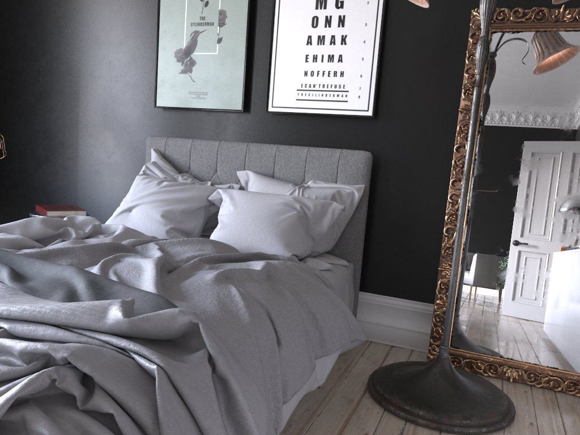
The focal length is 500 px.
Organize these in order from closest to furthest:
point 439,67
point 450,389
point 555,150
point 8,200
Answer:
point 450,389 → point 555,150 → point 439,67 → point 8,200

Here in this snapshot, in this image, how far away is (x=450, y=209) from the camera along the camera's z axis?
3.09 m

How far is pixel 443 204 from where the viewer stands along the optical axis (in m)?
3.25

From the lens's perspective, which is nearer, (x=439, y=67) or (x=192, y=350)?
(x=192, y=350)

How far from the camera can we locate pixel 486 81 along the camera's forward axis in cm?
303

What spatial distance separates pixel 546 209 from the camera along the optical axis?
115 inches

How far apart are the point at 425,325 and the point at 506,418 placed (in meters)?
0.94

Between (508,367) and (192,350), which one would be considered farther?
(508,367)

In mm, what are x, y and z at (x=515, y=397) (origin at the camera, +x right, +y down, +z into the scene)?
(1249, 945, 2785)

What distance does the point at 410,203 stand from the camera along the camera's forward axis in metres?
3.33

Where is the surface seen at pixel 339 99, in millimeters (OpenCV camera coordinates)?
(334, -865, 3389)

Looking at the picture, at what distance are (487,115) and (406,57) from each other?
0.65 m

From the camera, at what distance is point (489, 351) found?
120 inches

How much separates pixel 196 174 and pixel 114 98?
110cm

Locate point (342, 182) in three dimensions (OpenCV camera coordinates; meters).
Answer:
(0.35, -0.30, 3.32)

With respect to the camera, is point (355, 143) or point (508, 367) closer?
point (508, 367)

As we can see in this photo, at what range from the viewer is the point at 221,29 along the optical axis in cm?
367

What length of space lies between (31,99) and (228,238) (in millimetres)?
2782

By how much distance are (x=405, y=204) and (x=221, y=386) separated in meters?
2.22

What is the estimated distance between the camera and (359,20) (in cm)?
329

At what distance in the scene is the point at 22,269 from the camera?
6.44 feet

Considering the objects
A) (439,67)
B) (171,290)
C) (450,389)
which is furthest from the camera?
(439,67)

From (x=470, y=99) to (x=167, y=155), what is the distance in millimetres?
2174
